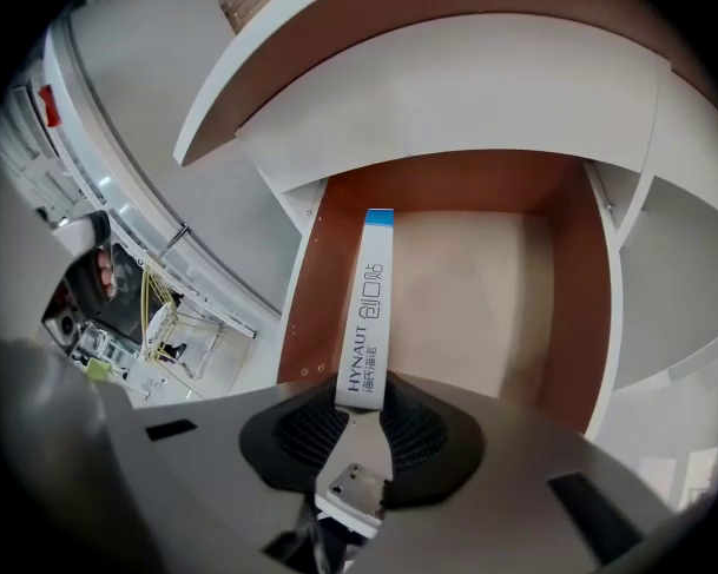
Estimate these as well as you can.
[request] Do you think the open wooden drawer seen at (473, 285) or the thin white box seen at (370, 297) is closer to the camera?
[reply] The thin white box, it seems.
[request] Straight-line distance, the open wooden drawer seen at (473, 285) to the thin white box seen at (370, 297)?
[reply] My estimate is 15.3 centimetres.
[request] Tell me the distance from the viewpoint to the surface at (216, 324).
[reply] It's roughly 143.8 centimetres from the lens.
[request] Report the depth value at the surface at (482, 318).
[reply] Maybe 17.5 centimetres.
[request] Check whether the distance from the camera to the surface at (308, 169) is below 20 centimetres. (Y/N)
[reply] Y
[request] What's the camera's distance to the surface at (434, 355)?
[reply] Somewhere near 19.5 centimetres.
